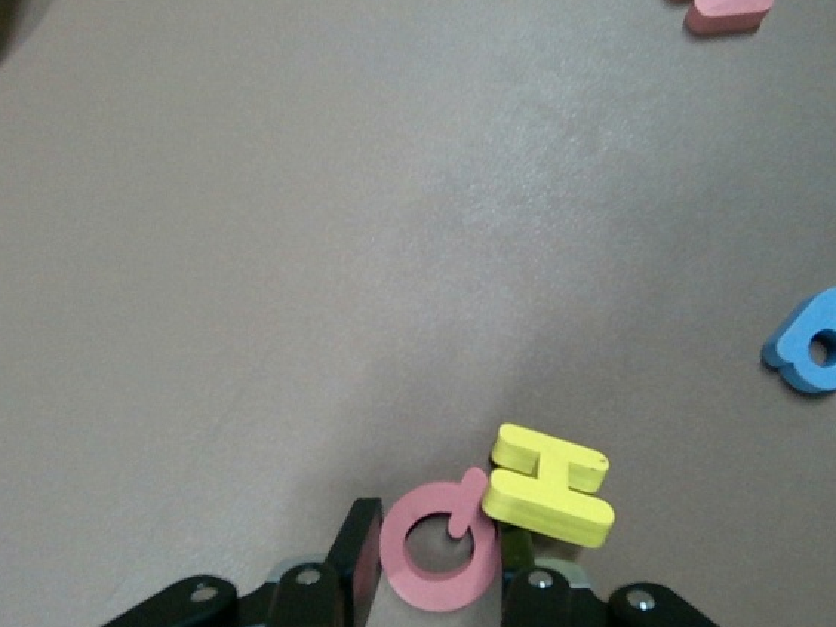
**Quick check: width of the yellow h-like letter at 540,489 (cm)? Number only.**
3.1

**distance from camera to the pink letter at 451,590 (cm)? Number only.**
15.1

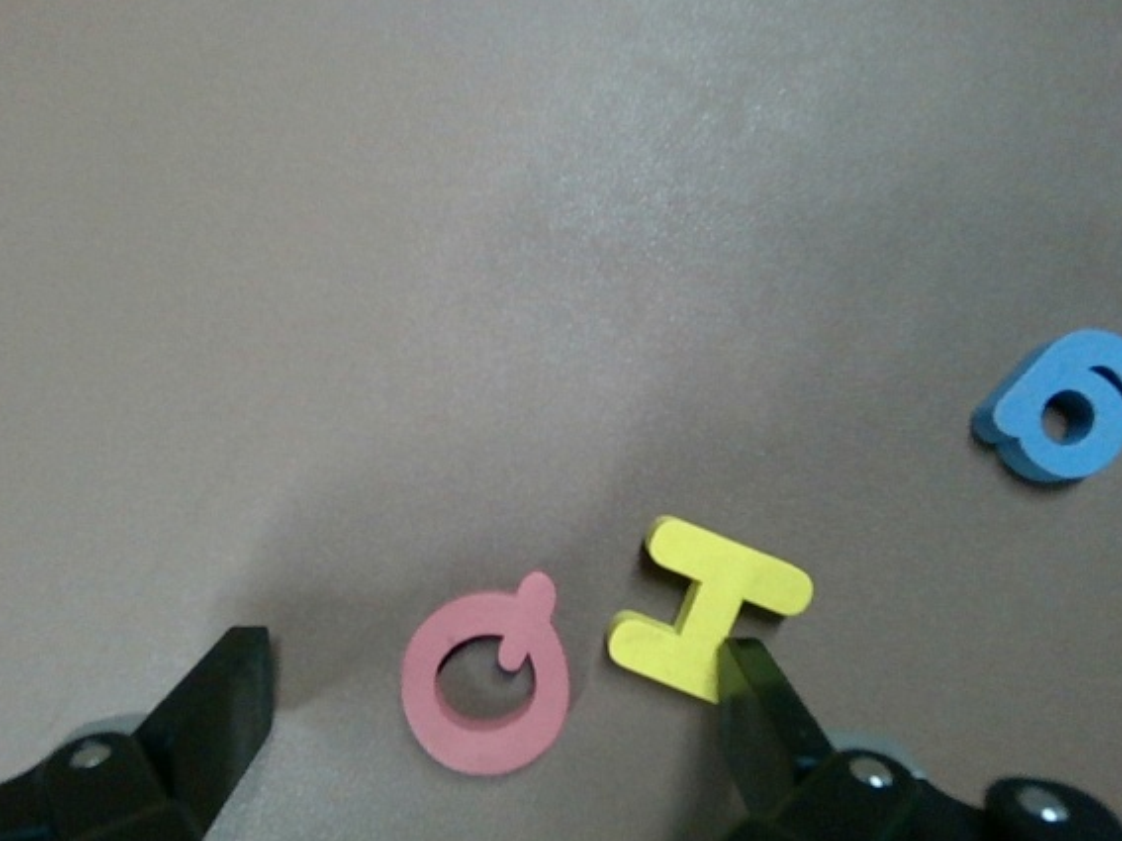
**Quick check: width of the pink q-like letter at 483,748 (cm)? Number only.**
3.1

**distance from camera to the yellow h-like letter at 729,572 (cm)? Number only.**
14.6

